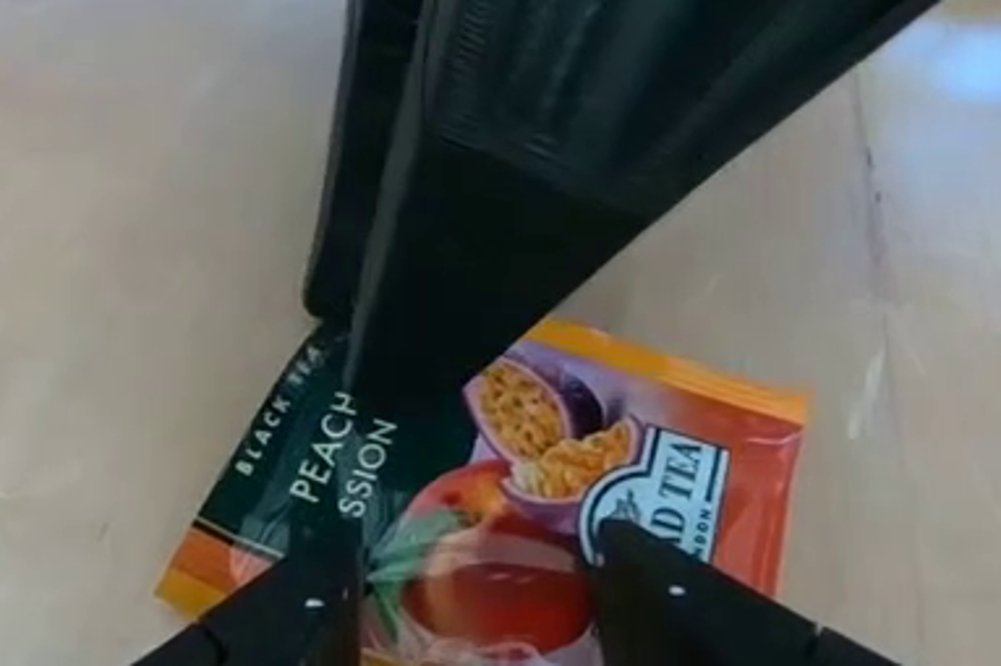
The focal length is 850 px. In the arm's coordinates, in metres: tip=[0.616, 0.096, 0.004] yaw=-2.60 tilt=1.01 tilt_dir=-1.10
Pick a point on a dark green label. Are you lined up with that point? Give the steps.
Dark green label: pixel (273, 471)
Spot straight below the gripper: (482, 562)
Error right in the image ≈ -0.027 m
Error up in the image ≈ 0.011 m
Image right, in the arm's axes = (cos(yaw), sin(yaw)) = (cos(-2.60), sin(-2.60)) = (-0.857, -0.516)
Image up, in the arm's axes = (-sin(yaw), cos(yaw)) = (0.516, -0.857)
Move = error right · image right + error up · image up = -0.027 · (-0.857, -0.516) + 0.011 · (0.516, -0.857) = (0.029, 0.005) m
New position = tip + move = (0.616, 0.096) + (0.029, 0.005) = (0.645, 0.101) m
Distance to move = √(0.029² + 0.005²) = 0.029 m
Lined up (within 0.02 m)? 0.029 ≥ 0.02, so no
